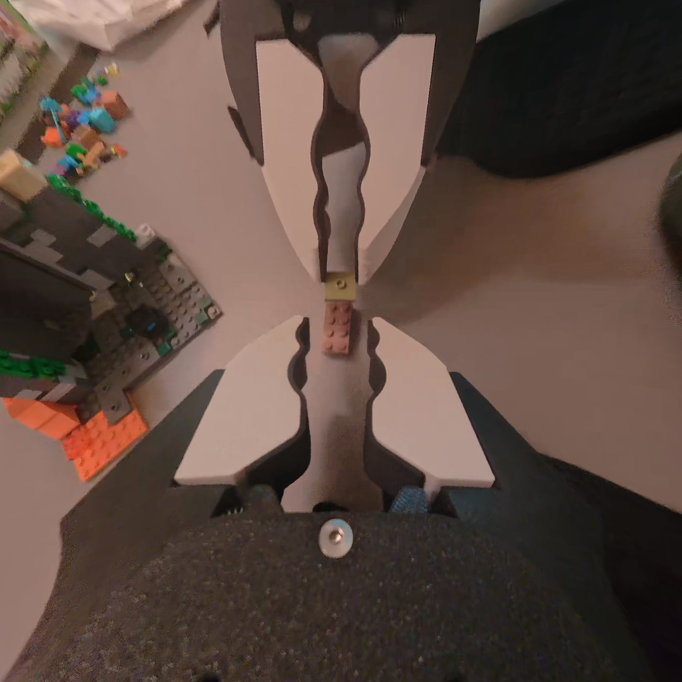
The yellow plate at (340, 287) appears at a camera distance of 144 millimeters.
The depth of the brown plate at (337, 334) is 170 millimeters.
The camera is separated from the partly built model at (111, 295) by 216 millimeters.
From where the picture was taken, the bare table at (517, 295) is about 167 millimeters away.
The depth at the point at (206, 179) is 244 millimeters.
Seen from the camera, the point at (583, 514) lies at a depth of 115 millimeters.
The point at (200, 358) is at a depth of 192 millimeters.
